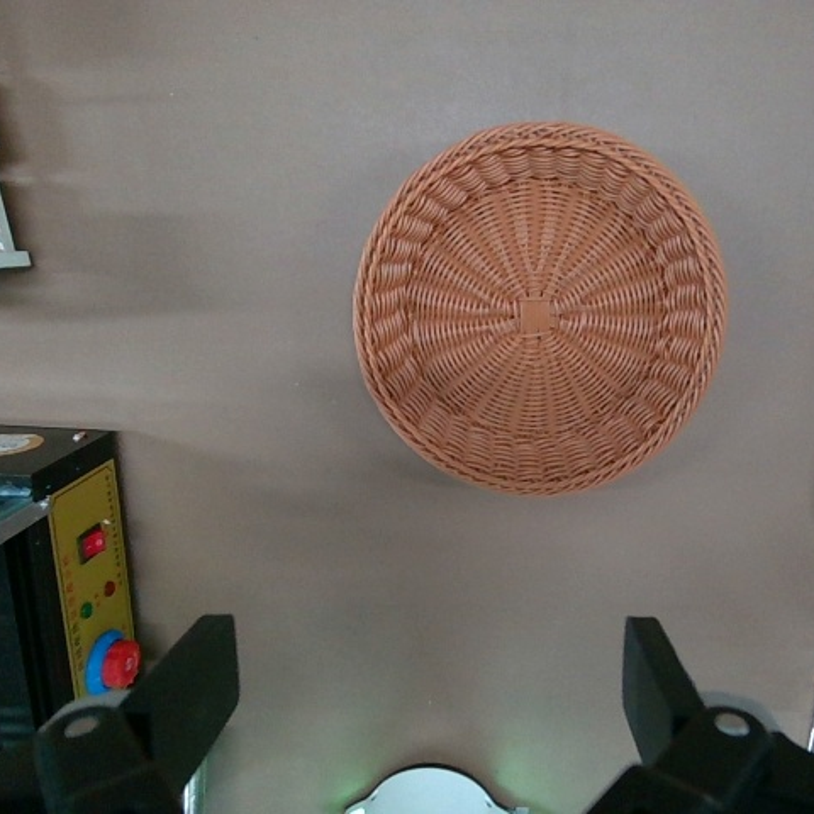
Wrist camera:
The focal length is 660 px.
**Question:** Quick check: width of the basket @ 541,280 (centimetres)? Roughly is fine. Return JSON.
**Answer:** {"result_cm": 29}

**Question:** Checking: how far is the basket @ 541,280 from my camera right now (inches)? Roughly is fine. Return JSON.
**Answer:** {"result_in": 22}

